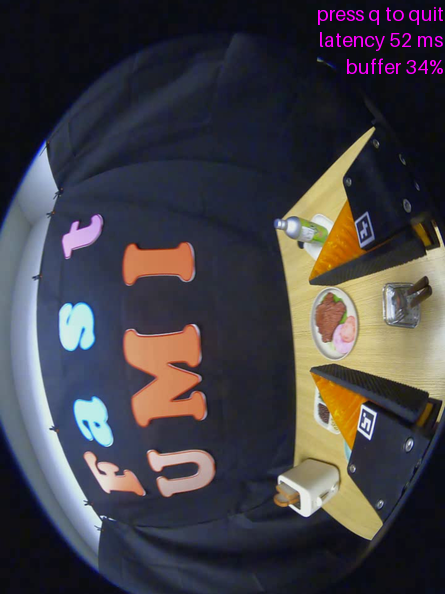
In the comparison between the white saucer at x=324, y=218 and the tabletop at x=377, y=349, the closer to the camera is the tabletop.
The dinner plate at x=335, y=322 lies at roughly 46 cm from the camera.
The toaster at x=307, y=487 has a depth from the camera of 33 cm.
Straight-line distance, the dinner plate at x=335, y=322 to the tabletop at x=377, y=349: 16 cm.
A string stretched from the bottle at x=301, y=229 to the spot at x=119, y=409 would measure 87 cm.
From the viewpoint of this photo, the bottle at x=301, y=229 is 45 cm away.
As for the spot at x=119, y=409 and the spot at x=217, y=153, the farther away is the spot at x=217, y=153.
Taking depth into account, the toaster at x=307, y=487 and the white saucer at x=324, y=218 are 78 cm apart.
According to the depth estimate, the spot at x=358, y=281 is 39 cm from the camera.
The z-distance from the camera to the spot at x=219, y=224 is 78 cm.
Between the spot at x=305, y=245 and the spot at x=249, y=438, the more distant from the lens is the spot at x=249, y=438.
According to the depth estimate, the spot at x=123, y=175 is 66 cm from the camera.
